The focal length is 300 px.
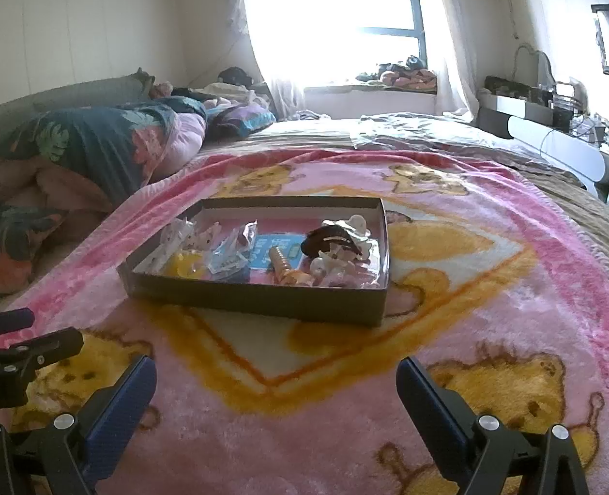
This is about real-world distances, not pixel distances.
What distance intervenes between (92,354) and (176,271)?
13.2cm

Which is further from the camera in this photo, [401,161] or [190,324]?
[401,161]

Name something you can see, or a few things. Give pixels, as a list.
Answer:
- window (327, 2)

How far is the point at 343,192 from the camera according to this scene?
55.6cm

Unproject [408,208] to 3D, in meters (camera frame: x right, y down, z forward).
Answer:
(0.176, -0.069, 0.479)

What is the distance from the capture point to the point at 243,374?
21.3cm

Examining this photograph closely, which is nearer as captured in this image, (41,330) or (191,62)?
(41,330)

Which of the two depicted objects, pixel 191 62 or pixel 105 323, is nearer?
pixel 105 323

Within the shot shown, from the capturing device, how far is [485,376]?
18.7 cm

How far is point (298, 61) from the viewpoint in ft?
8.242

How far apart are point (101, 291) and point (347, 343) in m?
0.329

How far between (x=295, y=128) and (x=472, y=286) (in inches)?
52.12

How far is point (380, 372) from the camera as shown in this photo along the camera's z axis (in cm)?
20.8

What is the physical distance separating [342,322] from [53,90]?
1953mm

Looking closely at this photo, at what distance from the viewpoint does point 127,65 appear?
5.613ft

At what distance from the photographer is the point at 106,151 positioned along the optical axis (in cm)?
53.5

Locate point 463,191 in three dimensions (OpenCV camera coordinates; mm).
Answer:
(322, -119, 534)

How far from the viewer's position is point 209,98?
2012mm
